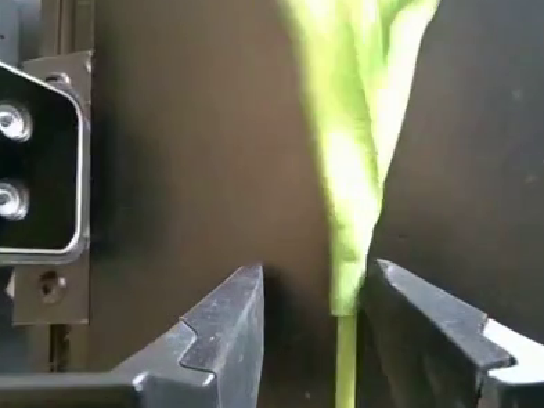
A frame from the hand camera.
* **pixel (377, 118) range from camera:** 96 millimeters.
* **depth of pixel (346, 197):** 96 millimeters.
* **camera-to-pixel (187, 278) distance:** 105 millimeters.
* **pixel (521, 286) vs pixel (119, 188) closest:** Pixel (521, 286).
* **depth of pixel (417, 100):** 96 millimeters.
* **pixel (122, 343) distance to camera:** 107 millimeters.
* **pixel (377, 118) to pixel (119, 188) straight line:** 63 millimeters.
